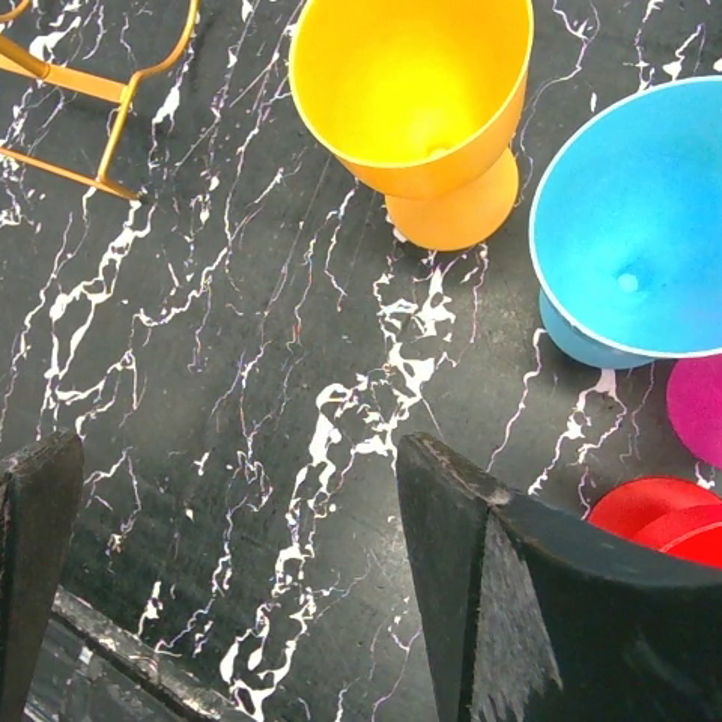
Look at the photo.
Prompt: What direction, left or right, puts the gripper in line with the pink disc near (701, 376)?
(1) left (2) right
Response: (2)

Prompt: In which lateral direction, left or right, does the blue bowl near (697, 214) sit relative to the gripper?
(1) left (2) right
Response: (2)

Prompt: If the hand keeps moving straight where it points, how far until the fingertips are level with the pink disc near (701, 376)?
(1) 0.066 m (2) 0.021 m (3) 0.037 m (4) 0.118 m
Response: (4)

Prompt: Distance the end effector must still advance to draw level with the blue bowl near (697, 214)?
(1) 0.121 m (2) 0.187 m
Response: (1)

